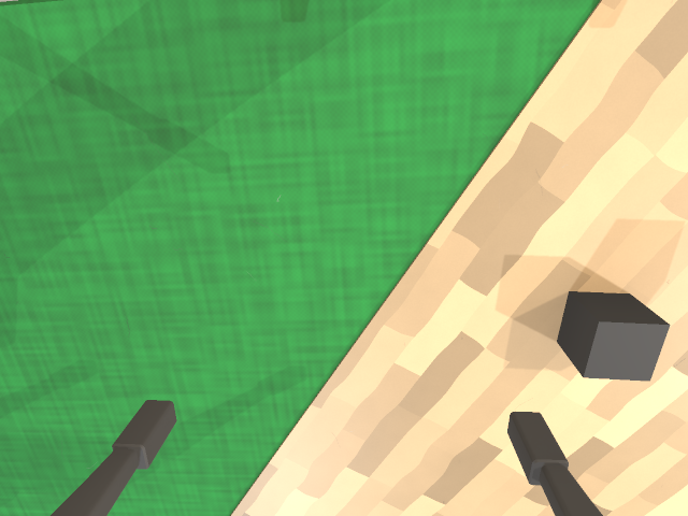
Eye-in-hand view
est. distance the point at (x=368, y=24) to the cube at pixel (x=611, y=335) ... 6.8 inches
the cube at pixel (x=611, y=335) distance to camera ... 7.2 inches
true distance the point at (x=178, y=139) to the point at (x=453, y=33) ... 5.2 inches
depth reading for the point at (x=368, y=24) ... 6.8 inches
